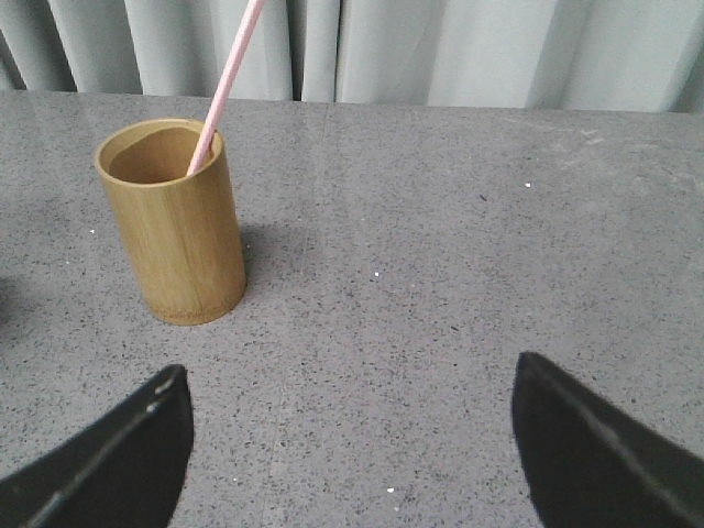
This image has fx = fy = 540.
<question>Tell me how far into the scene the tan bamboo cup sits, measured from the camera.</question>
<answer>0.335 m.</answer>
<question>How far must the arm move sideways so the gripper is aligned with the tan bamboo cup?</question>
<answer>Left 0.110 m.</answer>
